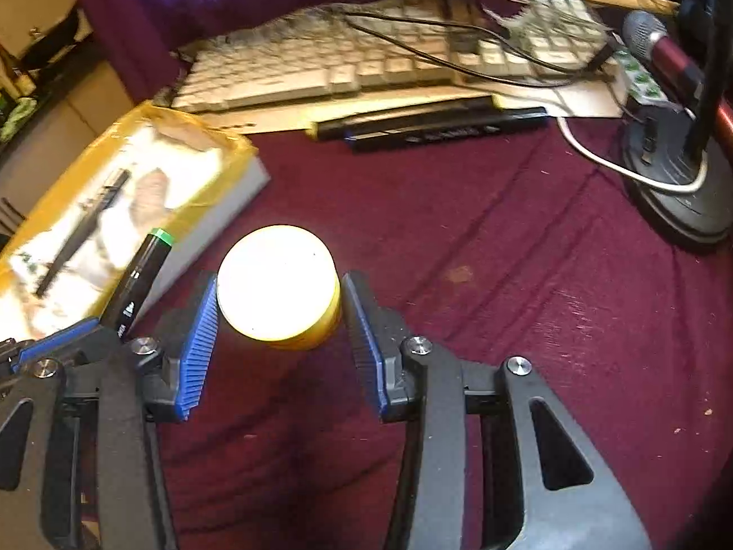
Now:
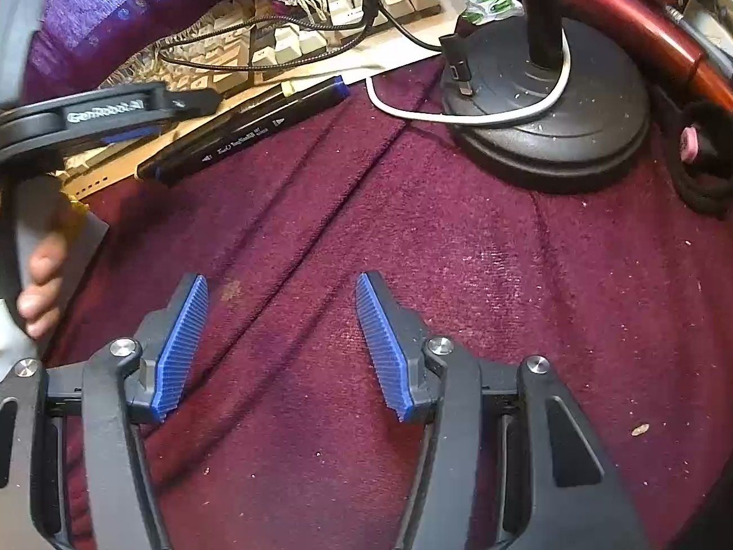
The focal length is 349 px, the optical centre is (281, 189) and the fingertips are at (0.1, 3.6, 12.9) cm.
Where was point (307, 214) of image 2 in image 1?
[524, 221]
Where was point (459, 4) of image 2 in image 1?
[624, 79]
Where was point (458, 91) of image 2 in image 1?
[640, 157]
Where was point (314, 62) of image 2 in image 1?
[517, 86]
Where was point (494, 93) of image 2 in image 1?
[659, 166]
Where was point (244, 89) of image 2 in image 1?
[441, 84]
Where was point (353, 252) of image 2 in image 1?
[566, 262]
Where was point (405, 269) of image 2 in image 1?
[599, 285]
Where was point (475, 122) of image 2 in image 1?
[653, 184]
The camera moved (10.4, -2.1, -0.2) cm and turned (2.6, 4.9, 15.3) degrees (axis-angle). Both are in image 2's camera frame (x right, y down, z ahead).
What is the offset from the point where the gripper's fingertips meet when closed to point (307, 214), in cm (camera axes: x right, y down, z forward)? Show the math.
In image 1: (524, 221)
Lens distortion: too large to triangulate
Estimated depth ≈ 16.1 cm
Right of the camera = (x - centre x) × depth / focal length = (307 - 281) × 16.1 / 349 = 1.2 cm
Down from the camera = (y - centre y) × depth / focal length = (214 - 189) × 16.1 / 349 = 1.2 cm
Offset = (right, down, depth) - fingertips = (1.2, 1.2, 16.1) - (0.1, 3.6, 12.9) = (1.1, -2.4, 3.2) cm
Would closing now pinch that exact spot? no
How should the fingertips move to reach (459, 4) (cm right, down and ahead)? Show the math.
In image 1: (624, 79)
Lens distortion: too large to triangulate
Estimated depth ≈ 18.1 cm
Right of the camera ≈ 11.6 cm
Down from the camera ≈ -12.0 cm
Offset = (right, down, depth) - fingertips = (11.6, -12.0, 18.1) - (0.1, 3.6, 12.9) = (11.5, -15.6, 5.2) cm
Would closing now pinch that exact spot? no
